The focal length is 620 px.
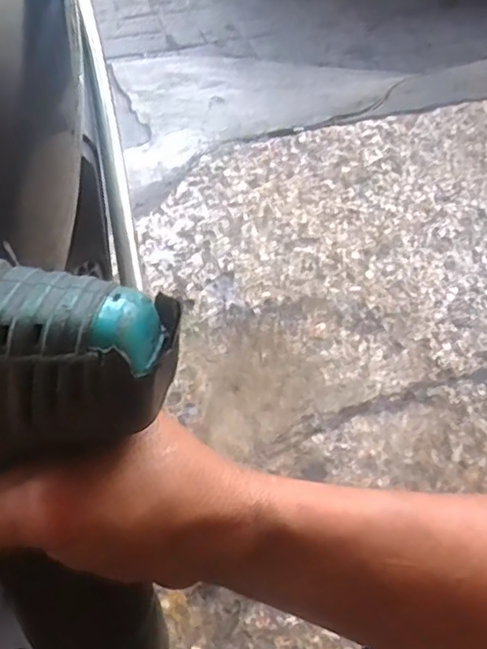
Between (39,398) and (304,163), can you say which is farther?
(304,163)

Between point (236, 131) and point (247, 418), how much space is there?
25.43 inches

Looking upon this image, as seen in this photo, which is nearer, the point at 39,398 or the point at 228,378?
the point at 39,398

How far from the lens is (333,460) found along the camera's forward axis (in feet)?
2.562

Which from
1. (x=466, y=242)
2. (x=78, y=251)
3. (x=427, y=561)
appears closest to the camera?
(x=427, y=561)

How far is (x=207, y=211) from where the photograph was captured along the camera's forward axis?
109.1 cm

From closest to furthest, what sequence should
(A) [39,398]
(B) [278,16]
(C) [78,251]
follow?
(A) [39,398]
(C) [78,251]
(B) [278,16]

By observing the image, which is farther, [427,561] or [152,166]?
[152,166]

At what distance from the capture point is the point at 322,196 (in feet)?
3.652

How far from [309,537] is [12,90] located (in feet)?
0.948

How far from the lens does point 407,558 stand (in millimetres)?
219

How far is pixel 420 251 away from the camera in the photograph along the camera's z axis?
1.026 metres

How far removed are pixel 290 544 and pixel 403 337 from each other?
729mm

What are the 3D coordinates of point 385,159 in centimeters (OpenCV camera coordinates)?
(25.9, -29.5, 118.2)

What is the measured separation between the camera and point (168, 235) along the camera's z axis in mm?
1053

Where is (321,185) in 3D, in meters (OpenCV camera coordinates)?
(0.138, -0.240, 1.138)

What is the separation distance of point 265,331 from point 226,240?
0.201 m

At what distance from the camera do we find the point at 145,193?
44.06 inches

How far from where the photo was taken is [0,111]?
349 mm

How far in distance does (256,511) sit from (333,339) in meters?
0.708

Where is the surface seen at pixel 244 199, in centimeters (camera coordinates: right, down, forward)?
(0.2, -21.1, 111.1)

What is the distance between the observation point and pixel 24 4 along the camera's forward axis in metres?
0.389

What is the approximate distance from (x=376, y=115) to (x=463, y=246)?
382 mm
